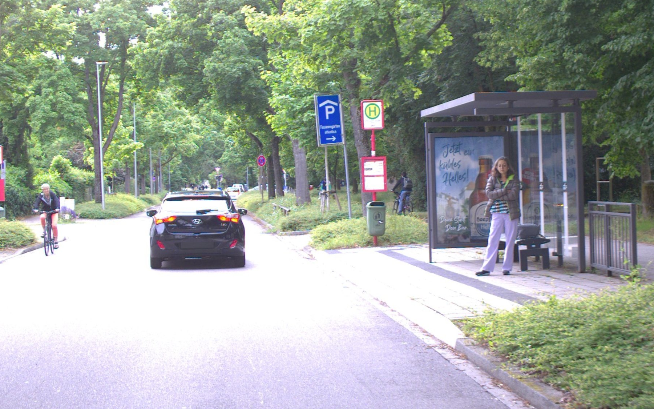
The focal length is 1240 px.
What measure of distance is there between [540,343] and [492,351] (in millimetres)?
1064

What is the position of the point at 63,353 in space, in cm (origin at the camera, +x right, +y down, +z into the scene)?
(-236, 133, 1118)

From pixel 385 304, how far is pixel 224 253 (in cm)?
729

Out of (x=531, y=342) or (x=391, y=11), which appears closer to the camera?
(x=531, y=342)

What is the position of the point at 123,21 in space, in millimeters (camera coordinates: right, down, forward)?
(-11021, -9859, 67379)

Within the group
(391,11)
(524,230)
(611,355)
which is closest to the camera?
(611,355)

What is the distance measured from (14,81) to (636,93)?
53.9 feet

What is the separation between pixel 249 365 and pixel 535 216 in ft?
35.2

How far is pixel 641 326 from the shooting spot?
8.16 m

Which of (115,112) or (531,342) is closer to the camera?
(531,342)

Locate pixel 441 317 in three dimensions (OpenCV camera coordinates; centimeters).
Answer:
(117, 114, 1272)

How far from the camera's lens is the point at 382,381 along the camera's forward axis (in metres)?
9.64

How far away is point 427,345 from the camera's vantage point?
11.7 m

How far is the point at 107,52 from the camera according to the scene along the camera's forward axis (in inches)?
2684

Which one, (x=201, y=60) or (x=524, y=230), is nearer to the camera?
(x=524, y=230)

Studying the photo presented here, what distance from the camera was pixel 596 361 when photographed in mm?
8061

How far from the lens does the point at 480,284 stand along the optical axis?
52.1ft

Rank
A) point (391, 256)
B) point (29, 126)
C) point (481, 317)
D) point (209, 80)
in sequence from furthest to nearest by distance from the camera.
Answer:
1. point (29, 126)
2. point (209, 80)
3. point (391, 256)
4. point (481, 317)

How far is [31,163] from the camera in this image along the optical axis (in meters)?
72.3

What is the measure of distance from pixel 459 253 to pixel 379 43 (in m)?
6.91

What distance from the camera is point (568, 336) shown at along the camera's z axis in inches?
355

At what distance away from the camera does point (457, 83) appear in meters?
37.4

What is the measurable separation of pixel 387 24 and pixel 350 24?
1919 mm
